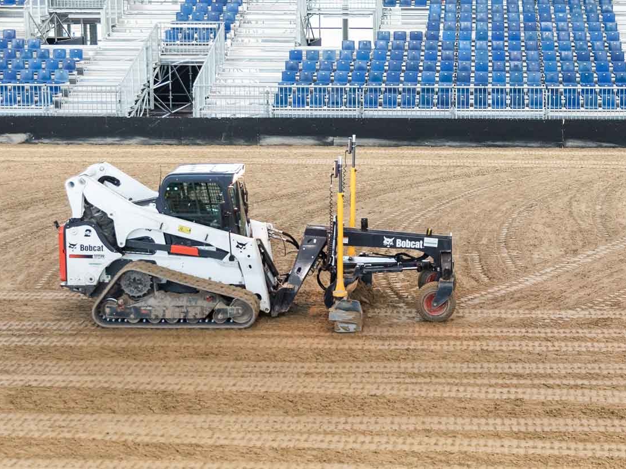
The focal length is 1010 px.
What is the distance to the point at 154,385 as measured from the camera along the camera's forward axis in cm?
1009

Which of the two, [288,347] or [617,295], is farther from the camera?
[617,295]

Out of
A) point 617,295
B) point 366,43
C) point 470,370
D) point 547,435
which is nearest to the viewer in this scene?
point 547,435

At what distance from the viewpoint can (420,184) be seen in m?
21.1

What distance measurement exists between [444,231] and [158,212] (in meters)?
6.60

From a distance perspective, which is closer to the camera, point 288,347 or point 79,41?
point 288,347

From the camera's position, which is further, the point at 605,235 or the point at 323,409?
the point at 605,235

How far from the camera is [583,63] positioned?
30865 mm

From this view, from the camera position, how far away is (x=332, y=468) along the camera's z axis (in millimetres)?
8226

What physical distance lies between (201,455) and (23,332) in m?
4.31

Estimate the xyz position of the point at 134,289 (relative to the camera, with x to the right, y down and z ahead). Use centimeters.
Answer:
(-206, 64, 1175)

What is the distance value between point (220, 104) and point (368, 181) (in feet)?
31.1

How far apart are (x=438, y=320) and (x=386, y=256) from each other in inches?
48.2

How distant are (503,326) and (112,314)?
461 centimetres

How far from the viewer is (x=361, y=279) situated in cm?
1286

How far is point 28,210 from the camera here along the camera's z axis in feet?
61.7

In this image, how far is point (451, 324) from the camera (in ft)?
39.7

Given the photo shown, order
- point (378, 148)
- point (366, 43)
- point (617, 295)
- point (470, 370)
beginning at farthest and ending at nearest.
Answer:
point (366, 43), point (378, 148), point (617, 295), point (470, 370)

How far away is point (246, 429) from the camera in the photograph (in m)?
9.00

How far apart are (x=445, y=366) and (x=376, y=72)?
68.1 ft

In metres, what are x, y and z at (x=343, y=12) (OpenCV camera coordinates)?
(1.04, -7.52, 34.27)

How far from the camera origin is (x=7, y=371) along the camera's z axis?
10.6 m

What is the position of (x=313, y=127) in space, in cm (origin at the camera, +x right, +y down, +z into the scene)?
(0, -280, 2664)
